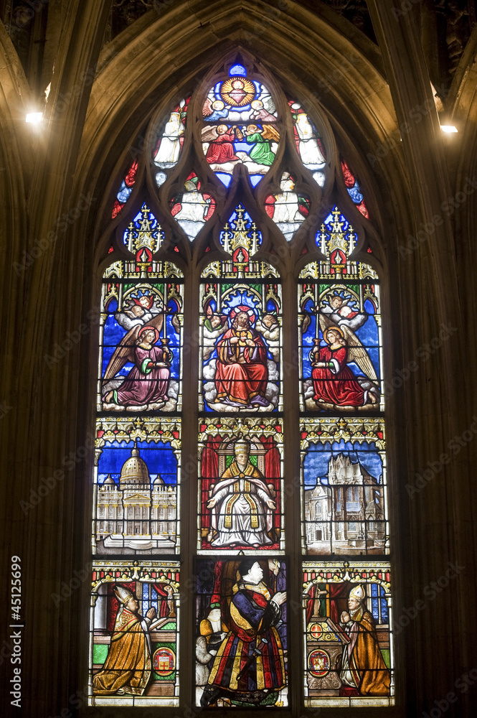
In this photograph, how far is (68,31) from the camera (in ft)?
30.1

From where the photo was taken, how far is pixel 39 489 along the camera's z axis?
362 inches

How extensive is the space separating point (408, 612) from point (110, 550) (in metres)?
2.55

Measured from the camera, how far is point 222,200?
34.7 ft

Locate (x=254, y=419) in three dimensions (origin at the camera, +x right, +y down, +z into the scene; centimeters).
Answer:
(15, 54, 988)

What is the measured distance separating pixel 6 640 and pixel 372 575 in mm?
3045

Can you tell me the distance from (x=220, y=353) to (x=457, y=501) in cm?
258

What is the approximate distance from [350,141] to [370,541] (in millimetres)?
3799

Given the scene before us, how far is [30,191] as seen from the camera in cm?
969

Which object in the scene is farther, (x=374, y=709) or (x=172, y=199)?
(x=172, y=199)

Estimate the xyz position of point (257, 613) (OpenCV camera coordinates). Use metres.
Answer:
(0.16, 2.11, 9.28)

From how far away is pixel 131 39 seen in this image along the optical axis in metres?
10.4

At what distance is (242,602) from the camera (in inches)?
367

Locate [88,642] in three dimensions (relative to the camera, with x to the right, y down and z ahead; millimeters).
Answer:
(-1239, 2345, 9227)

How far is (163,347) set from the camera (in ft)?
33.2

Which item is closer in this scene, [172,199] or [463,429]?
[463,429]

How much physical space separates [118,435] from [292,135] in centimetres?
339

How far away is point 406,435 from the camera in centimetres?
962

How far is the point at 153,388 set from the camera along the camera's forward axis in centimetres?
998

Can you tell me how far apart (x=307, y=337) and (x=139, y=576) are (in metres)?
2.61
